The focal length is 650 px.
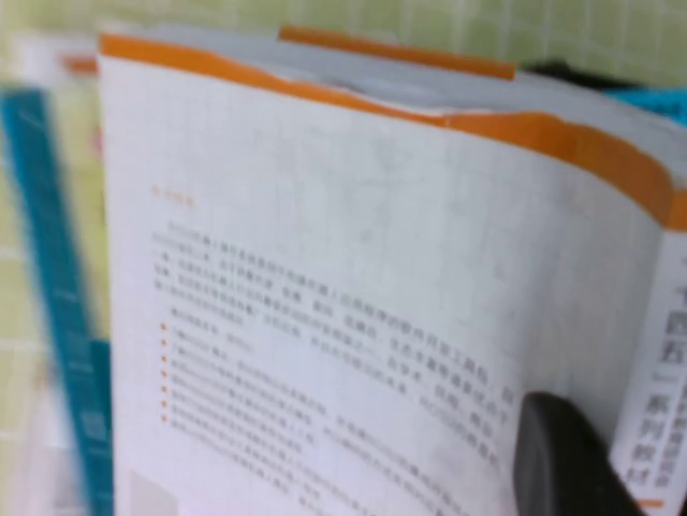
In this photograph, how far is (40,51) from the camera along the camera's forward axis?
0.33m

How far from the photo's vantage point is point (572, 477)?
0.283ft

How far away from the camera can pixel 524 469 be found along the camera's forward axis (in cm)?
10.9

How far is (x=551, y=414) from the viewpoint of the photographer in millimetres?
105

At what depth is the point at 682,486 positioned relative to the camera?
0.10m

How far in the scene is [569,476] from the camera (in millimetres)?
87

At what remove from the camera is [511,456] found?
142 millimetres

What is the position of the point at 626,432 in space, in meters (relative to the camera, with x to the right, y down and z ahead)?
(0.048, 0.028, 0.108)

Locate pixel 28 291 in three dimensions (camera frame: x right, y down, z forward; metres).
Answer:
(-0.152, 0.013, 0.325)

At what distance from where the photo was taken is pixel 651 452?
0.10 meters

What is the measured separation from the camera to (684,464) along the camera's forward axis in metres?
0.10
